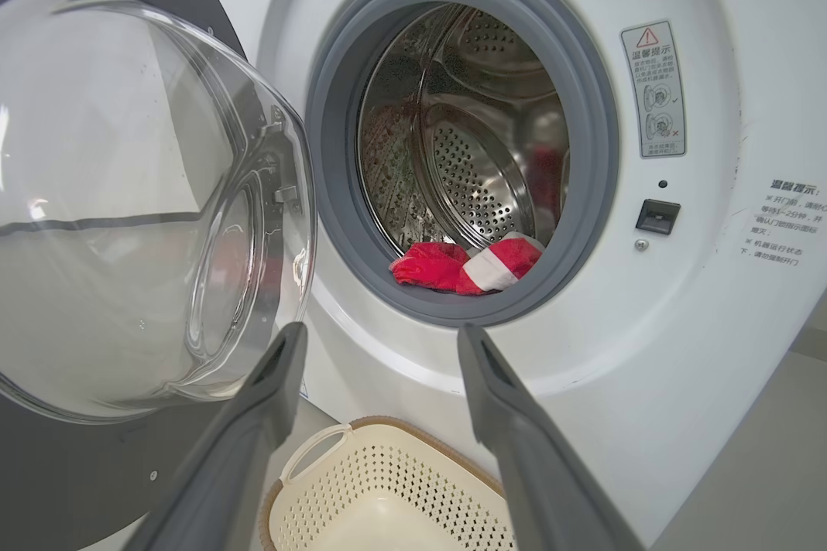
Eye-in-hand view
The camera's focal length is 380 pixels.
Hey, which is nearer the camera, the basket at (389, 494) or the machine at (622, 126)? The machine
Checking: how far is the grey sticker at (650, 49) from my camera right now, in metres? Approx. 0.227 m
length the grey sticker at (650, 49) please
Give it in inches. Approx. 3.2 in
